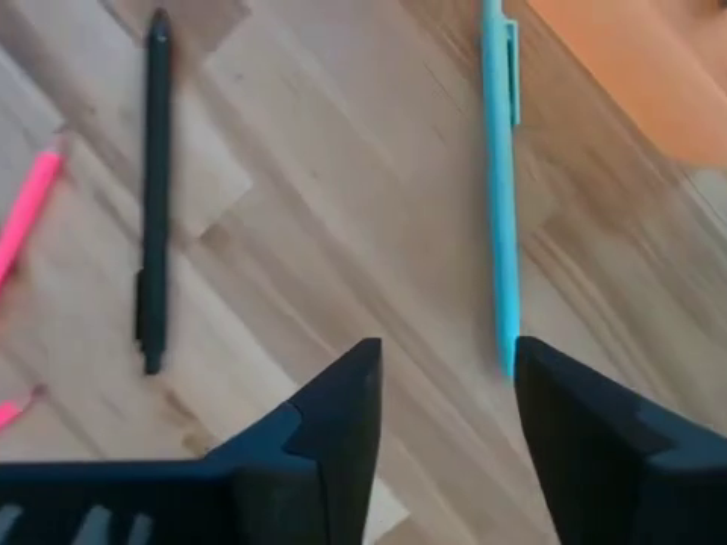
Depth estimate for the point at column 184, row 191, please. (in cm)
Close to 20.9 cm.
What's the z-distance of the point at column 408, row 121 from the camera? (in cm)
It's about 18.9 cm away.
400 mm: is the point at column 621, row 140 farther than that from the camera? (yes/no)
No
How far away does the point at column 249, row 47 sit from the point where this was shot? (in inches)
Maybe 7.8 in.
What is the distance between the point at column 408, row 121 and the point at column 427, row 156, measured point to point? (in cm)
It comes to 1.5 cm.
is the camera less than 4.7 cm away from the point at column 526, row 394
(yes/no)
No
